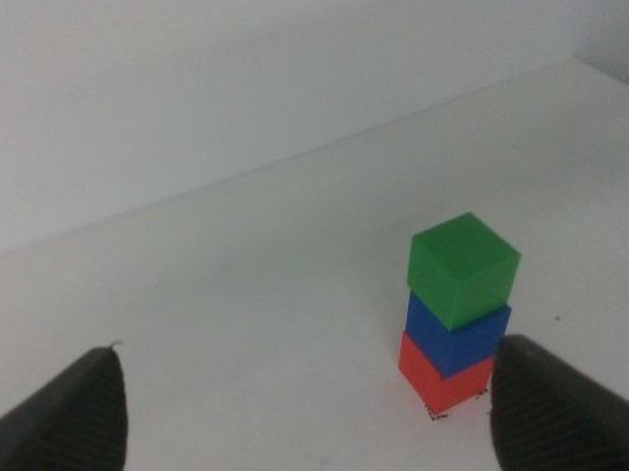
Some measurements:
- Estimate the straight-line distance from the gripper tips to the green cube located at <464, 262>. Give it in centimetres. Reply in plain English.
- The separation between the fingertips and the green cube located at <464, 262> measures 28.8 centimetres.
